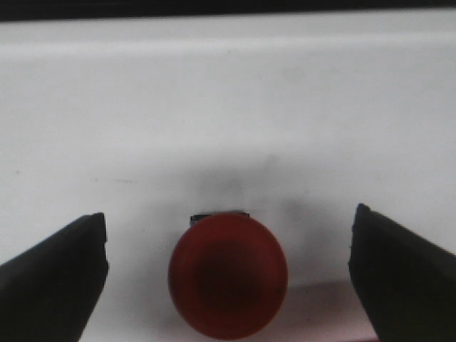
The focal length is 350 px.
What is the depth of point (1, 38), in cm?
19.9
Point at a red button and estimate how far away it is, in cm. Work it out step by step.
Position in the image: (226, 276)
Endpoints: (169, 276), (286, 276)
Size in the image = 286 - 169 = 117 px
Actual size: about 3.9 cm
Distance from the camera = focal length * actual size / size in the image = 350 * 3.9 / 117 = 11.7 cm
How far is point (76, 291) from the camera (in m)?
0.084
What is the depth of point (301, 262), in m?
0.191
